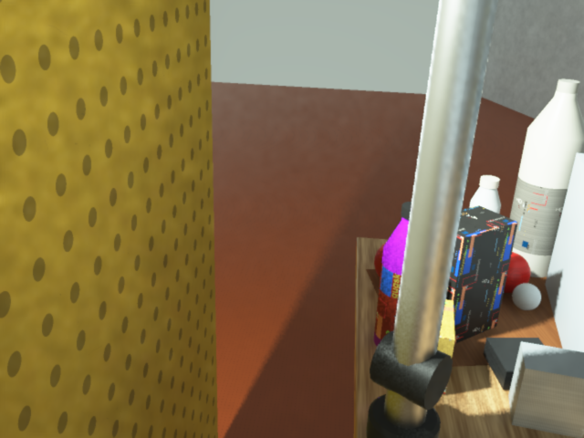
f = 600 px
Question: Find the depth of the ball at <526, 297>. (in cm) Reply in plain English.
Answer: About 86.1 centimeters.

Question: Report the depth value at the bottle at <547, 176>. (in cm) Reply in plain English.
Answer: Close to 91.1 centimeters.

Question: The ball at <526, 297> and the bottle at <547, 176>: distance? (in cm) Reply in plain English.
Answer: Estimated: 19.1 centimeters.

Question: Please compute the straight-line distance between the spot at pixel <504, 201> and the spot at pixel <506, 196>. (in cm) Reply in plain English.
Answer: It's about 7.3 centimeters.

Question: From the camera, how far is the spot at pixel <506, 196>? (in cm) Reply in plain English.
Answer: Estimated at 300.9 centimeters.

Question: What distance separates the spot at pixel <462, 10> from the camera? (in cm) Reply in plain English.
Answer: I'd estimate 45.0 centimeters.

Question: Is the distance from the camera to the spot at pixel <578, 172> greater than the distance to the spot at pixel <332, 345>? Write 1 for yes and 0 for no.
Answer: 0

Question: Determine the additional camera distance of the spot at pixel <504, 201> over the spot at pixel <450, 250>. (in cm) Reply in plain English.
Answer: 241.9 centimeters more distance.

